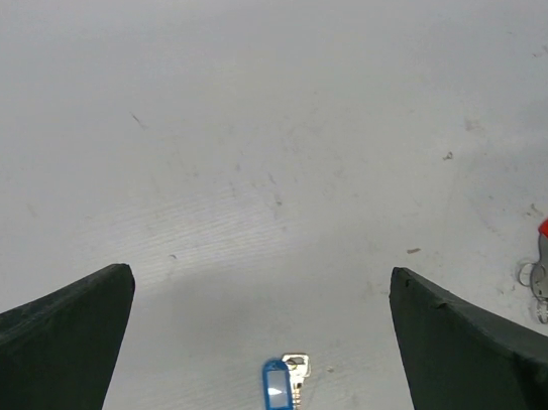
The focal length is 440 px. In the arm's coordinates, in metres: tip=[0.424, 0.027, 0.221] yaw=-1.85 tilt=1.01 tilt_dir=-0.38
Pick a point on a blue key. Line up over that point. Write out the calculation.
Blue key: at (279, 390)
Going straight down, the gripper lands at: (233, 275)
Gap right in the image ≈ 0.038 m
Gap up in the image ≈ -0.092 m
Image right, in the arm's axes = (cos(yaw), sin(yaw)) = (cos(-1.85), sin(-1.85)) = (-0.276, -0.961)
Image up, in the arm's axes = (-sin(yaw), cos(yaw)) = (0.961, -0.276)
Move = gap right * image right + gap up * image up = 0.038 * (-0.276, -0.961) + (-0.092) * (0.961, -0.276) = (-0.099, -0.011) m
New position = tip + move = (0.424, 0.027) + (-0.099, -0.011) = (0.325, 0.016) m
Distance to move = sqrt((-0.099)^2 + (-0.011)^2) = 0.100 m
Already lined up (within 0.02 m)? 0.100 >= 0.02, so no
